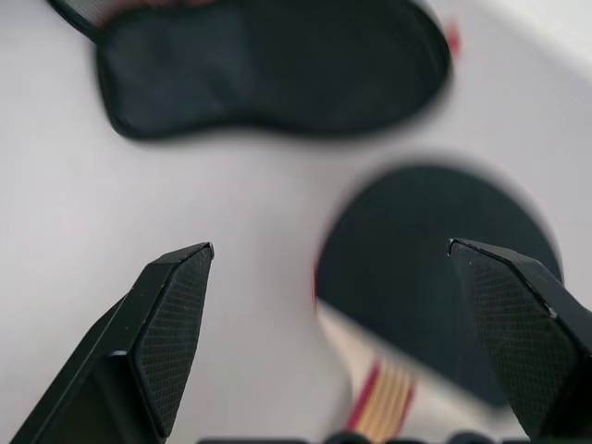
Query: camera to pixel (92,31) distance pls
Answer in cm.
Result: 27.2 centimeters
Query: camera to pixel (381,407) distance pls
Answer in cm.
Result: 19.4 centimeters
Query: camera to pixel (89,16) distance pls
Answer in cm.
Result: 27.9 centimeters
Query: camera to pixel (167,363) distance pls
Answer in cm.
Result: 7.1 centimeters
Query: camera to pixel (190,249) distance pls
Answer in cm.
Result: 9.7 centimeters
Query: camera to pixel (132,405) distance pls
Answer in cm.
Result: 6.4 centimeters
